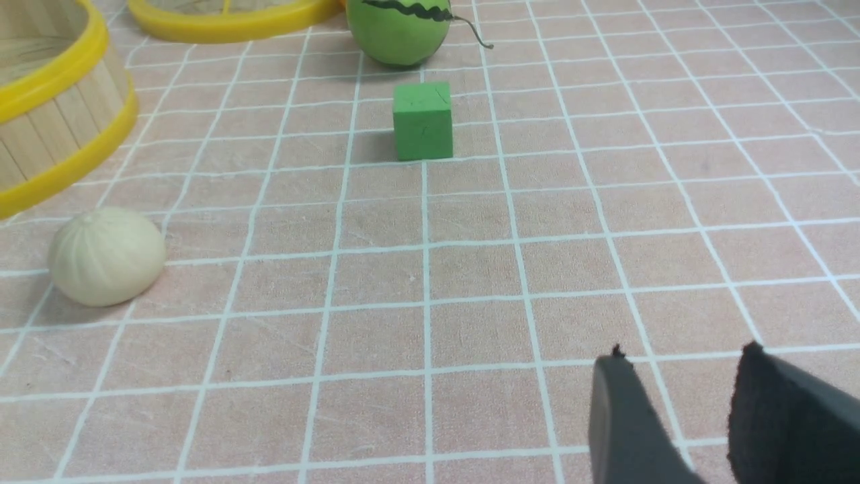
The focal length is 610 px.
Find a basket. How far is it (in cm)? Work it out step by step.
Location: (180, 21)
Edges: (137, 21), (322, 21)
Size in pixels = 322 - 137 = 185 px
Real size: about 16.1 cm
Distance from the camera = focal length * real size / size in pixels = 610 * 16.1 / 185 = 53.1 cm
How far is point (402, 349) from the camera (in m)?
0.276
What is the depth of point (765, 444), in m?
0.096
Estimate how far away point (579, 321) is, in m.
0.282
